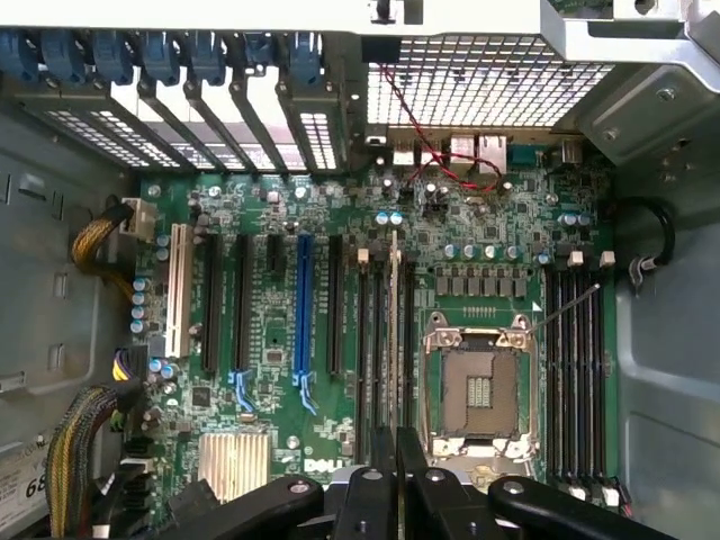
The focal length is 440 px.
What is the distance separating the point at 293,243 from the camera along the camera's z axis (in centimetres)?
29.9

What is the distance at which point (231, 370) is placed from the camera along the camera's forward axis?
288 millimetres

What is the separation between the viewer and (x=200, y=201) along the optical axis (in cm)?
30.2

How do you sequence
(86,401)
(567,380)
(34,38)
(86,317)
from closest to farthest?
1. (34,38)
2. (86,401)
3. (86,317)
4. (567,380)

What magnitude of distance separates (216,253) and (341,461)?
0.524 ft

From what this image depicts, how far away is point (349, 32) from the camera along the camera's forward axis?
152 millimetres

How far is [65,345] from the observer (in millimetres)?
241

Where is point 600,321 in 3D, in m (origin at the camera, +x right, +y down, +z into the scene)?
(0.158, 0.030, 0.288)

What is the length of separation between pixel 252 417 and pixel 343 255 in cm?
12.2

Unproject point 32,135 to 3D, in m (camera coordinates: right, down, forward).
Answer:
(-0.159, -0.068, 0.213)

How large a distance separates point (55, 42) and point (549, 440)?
33.4cm

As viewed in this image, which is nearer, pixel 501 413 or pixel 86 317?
pixel 86 317

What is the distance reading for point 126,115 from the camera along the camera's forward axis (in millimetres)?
215

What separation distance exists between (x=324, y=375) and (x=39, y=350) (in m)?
0.158

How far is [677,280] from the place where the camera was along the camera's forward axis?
0.243m

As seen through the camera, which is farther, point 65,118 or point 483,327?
point 483,327

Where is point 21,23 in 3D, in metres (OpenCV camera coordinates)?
(-0.117, -0.087, 0.152)

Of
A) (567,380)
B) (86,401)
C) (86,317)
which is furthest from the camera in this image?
(567,380)

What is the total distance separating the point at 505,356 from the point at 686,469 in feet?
0.356

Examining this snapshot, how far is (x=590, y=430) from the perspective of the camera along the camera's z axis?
28.5 centimetres

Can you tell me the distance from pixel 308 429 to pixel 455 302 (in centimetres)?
12.8

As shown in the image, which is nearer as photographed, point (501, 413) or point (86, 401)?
point (86, 401)

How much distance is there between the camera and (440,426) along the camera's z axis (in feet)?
0.941
